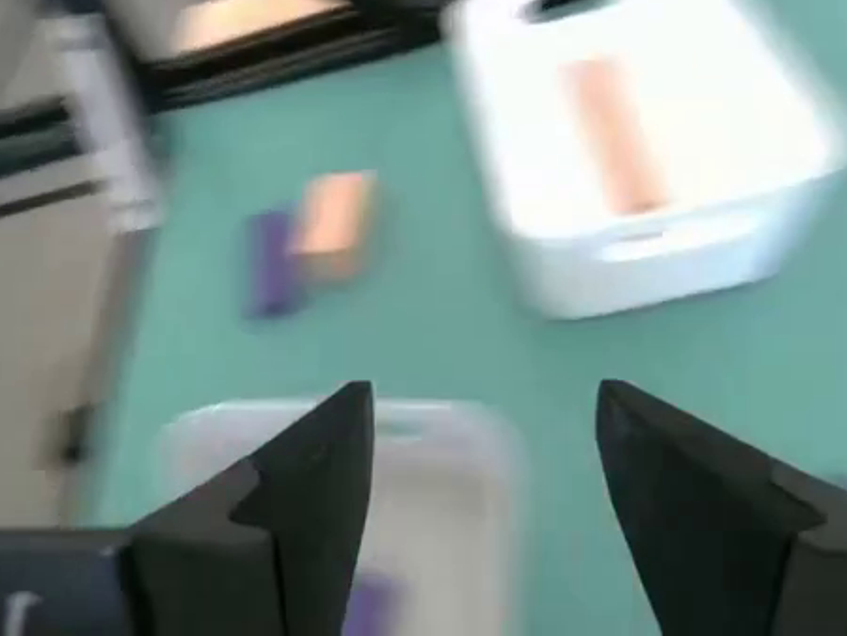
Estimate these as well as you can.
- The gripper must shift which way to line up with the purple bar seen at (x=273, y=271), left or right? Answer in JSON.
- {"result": "left"}
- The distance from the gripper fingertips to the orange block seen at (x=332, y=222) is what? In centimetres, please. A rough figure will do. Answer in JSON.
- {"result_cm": 26}
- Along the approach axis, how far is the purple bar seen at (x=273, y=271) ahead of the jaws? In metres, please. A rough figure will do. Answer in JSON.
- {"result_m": 0.25}
